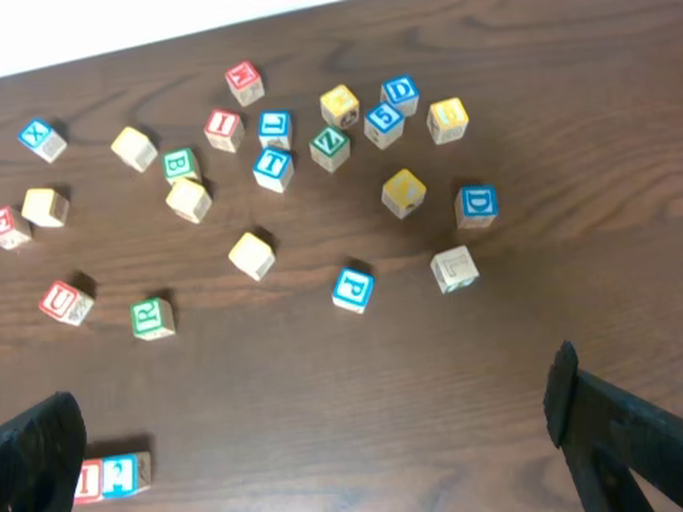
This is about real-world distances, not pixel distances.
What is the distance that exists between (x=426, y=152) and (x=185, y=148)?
9.97 inches

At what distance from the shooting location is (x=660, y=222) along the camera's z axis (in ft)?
1.54

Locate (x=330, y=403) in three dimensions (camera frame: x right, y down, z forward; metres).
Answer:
(-0.010, 0.133, 0.418)

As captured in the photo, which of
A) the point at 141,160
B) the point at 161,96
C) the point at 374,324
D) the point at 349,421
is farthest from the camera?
the point at 161,96

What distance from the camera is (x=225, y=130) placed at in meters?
0.48

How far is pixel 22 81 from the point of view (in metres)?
0.54

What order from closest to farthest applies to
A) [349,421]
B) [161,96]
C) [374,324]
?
1. [349,421]
2. [374,324]
3. [161,96]

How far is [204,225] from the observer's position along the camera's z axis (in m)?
0.47

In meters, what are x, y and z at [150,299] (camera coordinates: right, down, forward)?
(-0.192, 0.044, 0.450)

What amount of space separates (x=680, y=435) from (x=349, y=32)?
569 millimetres

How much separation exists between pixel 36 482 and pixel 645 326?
486 millimetres

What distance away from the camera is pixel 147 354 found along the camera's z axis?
0.43 meters

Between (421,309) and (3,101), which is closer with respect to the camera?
(421,309)

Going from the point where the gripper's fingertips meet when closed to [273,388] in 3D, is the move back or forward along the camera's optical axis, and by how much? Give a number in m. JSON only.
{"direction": "forward", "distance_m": 0.327}

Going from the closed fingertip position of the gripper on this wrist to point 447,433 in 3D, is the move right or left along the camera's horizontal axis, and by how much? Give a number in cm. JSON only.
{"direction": "right", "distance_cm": 9.9}

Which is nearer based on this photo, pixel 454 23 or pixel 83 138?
pixel 83 138

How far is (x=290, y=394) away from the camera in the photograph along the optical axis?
0.42 m

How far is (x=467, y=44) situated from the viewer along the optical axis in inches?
21.48

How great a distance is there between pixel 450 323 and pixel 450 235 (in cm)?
8.8

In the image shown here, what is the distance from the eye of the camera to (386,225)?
472 mm

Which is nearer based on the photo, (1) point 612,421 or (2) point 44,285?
(1) point 612,421

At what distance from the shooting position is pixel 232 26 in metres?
0.56

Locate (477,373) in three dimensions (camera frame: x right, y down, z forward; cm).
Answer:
(12.1, 10.6, 42.5)

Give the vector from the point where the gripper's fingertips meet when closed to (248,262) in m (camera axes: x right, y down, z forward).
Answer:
(-0.081, -0.028, 0.335)

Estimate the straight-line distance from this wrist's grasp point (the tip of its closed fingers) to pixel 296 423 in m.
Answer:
0.34

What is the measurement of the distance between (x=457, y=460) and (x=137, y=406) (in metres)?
0.29

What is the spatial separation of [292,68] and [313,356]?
333 millimetres
